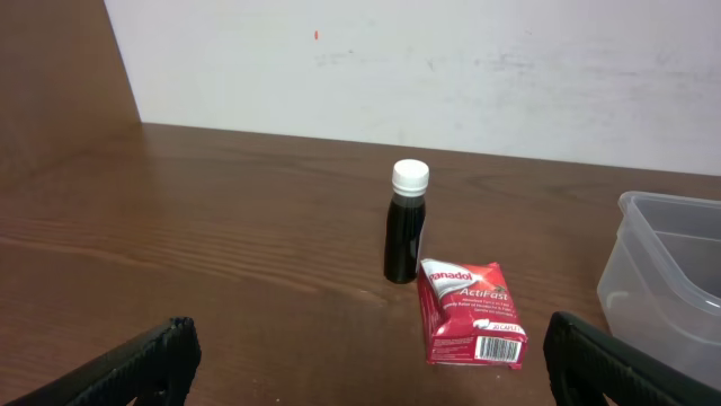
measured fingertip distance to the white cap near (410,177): 21.2 centimeters.
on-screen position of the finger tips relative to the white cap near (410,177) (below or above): Below.
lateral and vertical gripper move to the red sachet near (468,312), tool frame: Right by 7.7 centimeters / down by 11.6 centimeters.
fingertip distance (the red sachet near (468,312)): 19.3 centimeters.
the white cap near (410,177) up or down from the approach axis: Down.
